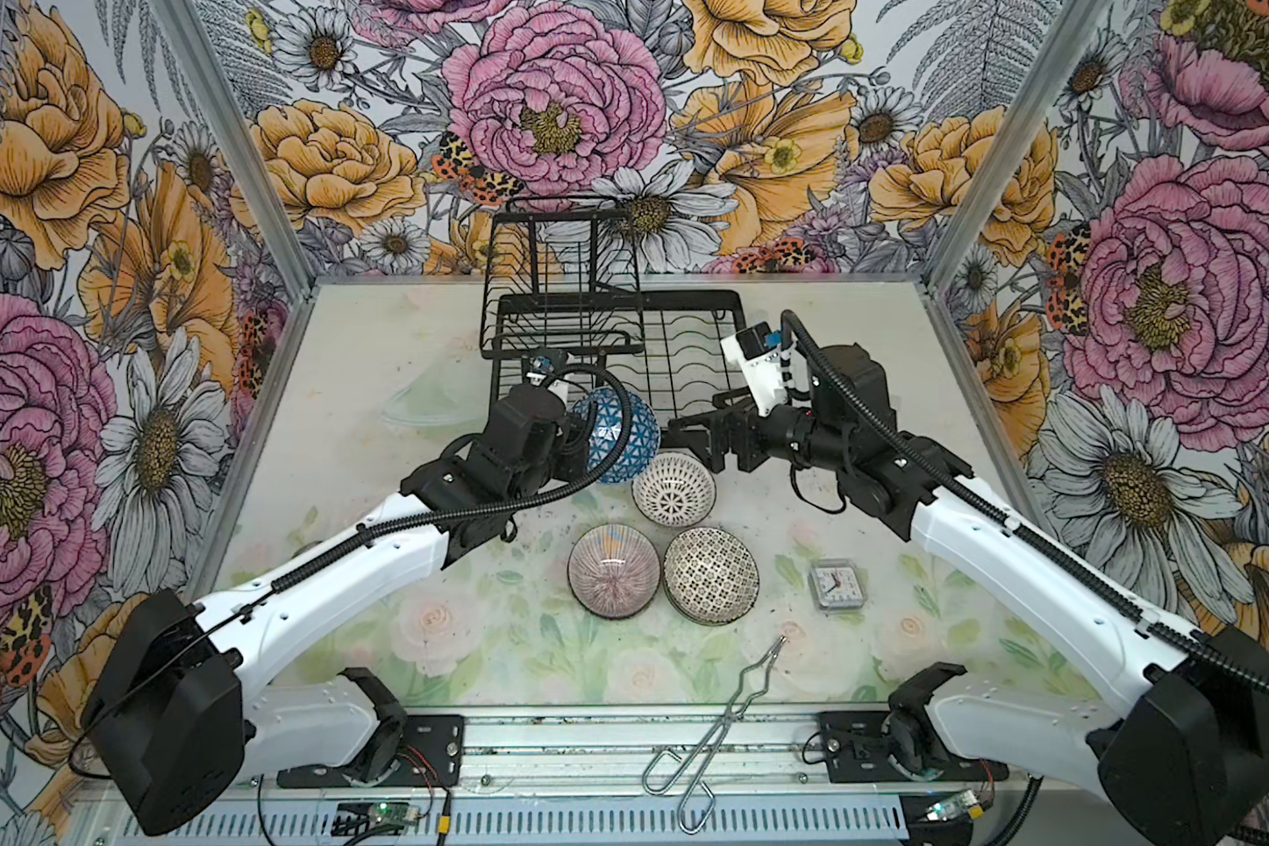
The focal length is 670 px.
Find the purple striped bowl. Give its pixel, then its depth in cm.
(614, 571), 86.7 cm
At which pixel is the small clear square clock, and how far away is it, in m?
(837, 586), 0.858 m
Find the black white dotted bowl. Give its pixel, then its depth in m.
(711, 577), 0.858 m
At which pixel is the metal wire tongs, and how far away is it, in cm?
(690, 761), 75.0 cm
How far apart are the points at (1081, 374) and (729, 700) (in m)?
0.65
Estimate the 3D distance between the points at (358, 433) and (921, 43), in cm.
100.9
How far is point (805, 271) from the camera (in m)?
1.28
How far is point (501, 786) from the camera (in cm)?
73.6
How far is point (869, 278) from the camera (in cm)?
128.2
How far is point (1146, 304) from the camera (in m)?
0.81
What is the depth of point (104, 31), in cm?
77.2
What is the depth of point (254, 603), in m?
0.45
